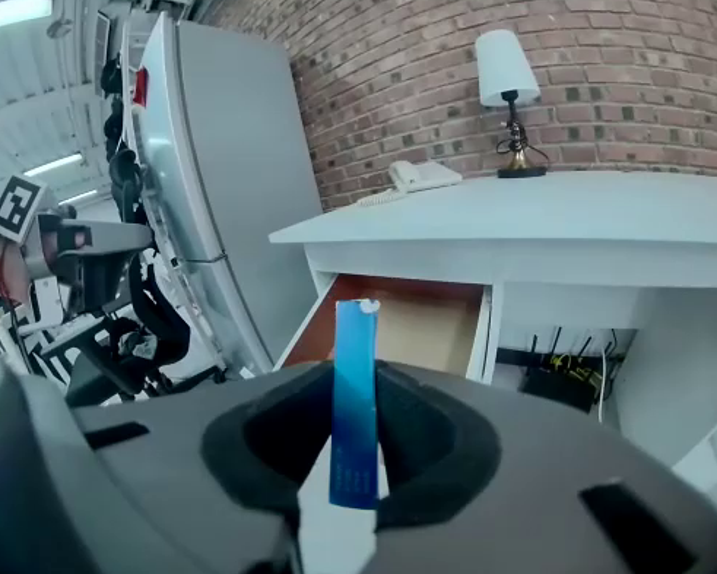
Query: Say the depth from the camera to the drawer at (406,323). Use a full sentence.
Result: The drawer at (406,323) has a depth from the camera of 41.8 centimeters.
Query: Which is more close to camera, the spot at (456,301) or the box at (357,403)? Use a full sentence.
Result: Measured from the camera, the closer of the spot at (456,301) and the box at (357,403) is the box at (357,403).
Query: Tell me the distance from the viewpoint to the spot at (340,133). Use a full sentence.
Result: The z-distance from the camera to the spot at (340,133) is 76.2 centimeters.
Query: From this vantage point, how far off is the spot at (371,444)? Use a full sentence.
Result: The scene depth at the spot at (371,444) is 9.6 centimeters.
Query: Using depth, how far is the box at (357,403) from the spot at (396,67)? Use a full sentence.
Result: The estimated distance from the spot at (396,67) to the box at (357,403) is 90.5 centimeters.
